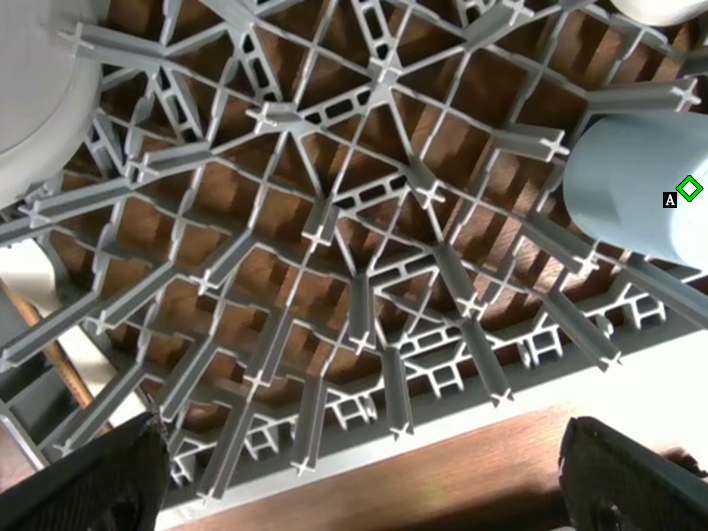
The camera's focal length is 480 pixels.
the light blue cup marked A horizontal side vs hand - right
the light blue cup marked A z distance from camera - 18 centimeters
